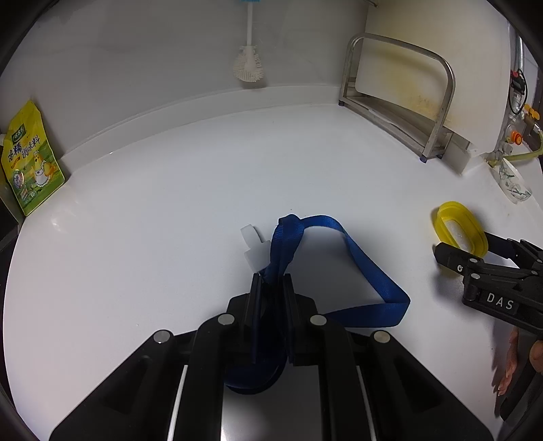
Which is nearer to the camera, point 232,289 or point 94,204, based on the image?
point 232,289

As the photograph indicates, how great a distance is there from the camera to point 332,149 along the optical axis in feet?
0.779

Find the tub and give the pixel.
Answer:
(471,224)

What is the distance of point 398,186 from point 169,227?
236mm

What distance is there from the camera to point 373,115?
11.71 inches

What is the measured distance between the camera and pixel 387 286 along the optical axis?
126mm

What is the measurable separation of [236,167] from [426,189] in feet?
0.748

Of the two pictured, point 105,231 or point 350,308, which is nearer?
point 350,308

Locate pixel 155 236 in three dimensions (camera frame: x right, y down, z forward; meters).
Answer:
(-0.095, 0.007, 0.152)

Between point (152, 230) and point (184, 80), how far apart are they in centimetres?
23.6

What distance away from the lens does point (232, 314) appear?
3.21 inches

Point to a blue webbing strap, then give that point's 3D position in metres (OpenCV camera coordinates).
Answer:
(366, 267), at (0.068, 0.028, 0.136)

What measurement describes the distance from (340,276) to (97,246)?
0.210m

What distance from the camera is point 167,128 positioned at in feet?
0.891

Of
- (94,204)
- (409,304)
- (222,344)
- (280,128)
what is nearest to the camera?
(222,344)

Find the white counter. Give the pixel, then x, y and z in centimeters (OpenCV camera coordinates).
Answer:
(203, 176), at (-6.9, -5.2, 19.9)

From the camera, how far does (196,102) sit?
0.265 metres

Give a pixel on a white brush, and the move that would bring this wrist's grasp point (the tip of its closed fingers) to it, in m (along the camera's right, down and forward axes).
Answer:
(249, 63), offset (-0.034, -0.282, 0.110)

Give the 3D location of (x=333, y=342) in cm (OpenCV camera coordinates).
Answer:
(2.2, 4.1, 6.5)

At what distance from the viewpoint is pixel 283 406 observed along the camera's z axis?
3.28 inches

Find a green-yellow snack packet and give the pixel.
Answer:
(29,163)

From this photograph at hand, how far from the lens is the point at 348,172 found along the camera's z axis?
209 mm

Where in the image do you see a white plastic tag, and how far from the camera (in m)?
(255, 248), 0.148 m
